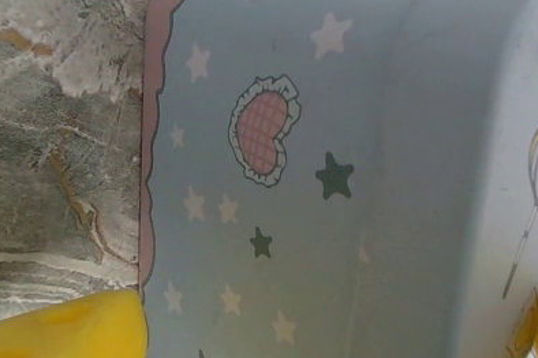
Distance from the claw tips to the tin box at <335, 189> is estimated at 0.030 m.
